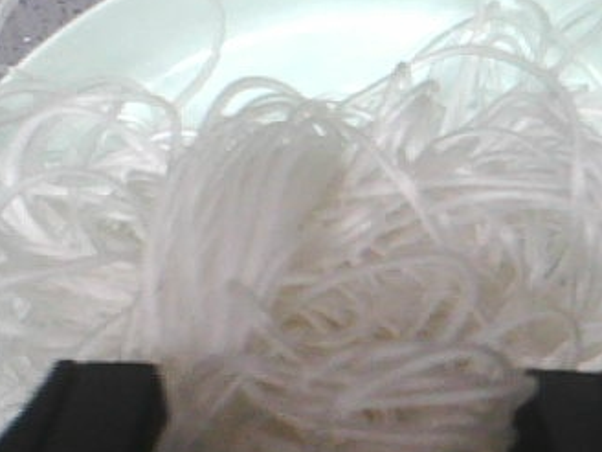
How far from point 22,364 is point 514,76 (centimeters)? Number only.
11.4

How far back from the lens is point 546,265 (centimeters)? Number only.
14.9

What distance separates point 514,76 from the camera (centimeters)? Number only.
19.0

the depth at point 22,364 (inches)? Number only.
6.5

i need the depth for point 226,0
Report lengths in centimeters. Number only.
20.6

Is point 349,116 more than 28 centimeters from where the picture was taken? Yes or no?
No

